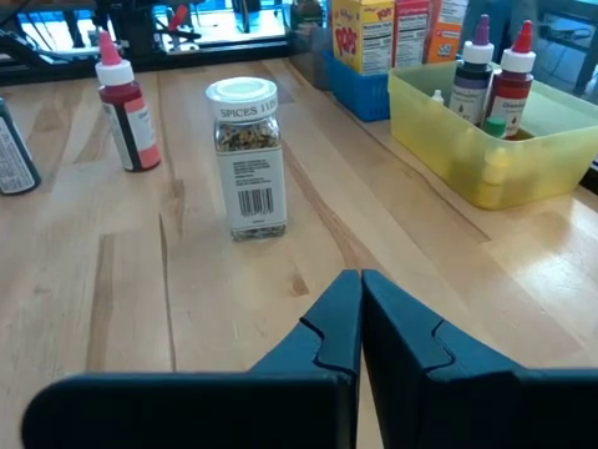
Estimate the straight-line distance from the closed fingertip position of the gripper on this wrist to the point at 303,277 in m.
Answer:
0.168

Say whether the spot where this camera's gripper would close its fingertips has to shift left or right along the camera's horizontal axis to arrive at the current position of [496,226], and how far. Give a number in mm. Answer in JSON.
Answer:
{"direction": "right", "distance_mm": 136}

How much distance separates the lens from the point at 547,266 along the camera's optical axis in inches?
10.66

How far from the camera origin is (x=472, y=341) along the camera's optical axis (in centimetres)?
6.7

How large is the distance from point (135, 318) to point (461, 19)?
448mm

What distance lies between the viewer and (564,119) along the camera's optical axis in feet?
1.150

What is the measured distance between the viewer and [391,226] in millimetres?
313

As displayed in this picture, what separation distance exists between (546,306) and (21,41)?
0.712 meters

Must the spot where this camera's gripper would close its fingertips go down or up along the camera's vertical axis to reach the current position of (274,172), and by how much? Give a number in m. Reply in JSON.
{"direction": "up", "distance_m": 0.054}

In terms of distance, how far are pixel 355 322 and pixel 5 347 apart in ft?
0.815

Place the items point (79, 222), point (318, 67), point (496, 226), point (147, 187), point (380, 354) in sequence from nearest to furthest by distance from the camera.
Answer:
point (380, 354)
point (496, 226)
point (79, 222)
point (147, 187)
point (318, 67)

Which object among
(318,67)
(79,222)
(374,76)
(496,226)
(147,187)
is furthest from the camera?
(318,67)

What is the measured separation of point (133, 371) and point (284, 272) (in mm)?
107

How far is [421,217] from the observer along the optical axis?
0.320 m

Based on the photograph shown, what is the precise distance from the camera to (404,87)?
37.4cm

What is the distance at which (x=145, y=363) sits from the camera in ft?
0.746

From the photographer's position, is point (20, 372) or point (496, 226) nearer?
point (20, 372)

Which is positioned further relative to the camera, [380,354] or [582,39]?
[582,39]

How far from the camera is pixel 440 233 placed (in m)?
0.303

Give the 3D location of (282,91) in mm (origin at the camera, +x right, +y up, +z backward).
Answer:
(-22, 181, -559)

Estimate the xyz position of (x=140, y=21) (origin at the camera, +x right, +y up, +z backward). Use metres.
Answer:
(-0.231, 0.296, -0.609)

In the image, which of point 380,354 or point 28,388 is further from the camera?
point 28,388

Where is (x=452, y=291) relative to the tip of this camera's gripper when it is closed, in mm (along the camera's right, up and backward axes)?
(82, -25, -150)

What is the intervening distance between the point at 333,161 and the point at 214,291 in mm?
189

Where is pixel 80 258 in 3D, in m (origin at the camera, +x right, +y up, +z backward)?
(-0.155, -0.024, -0.300)

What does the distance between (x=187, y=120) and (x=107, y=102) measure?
0.139 m

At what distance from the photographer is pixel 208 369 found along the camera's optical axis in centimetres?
22.2
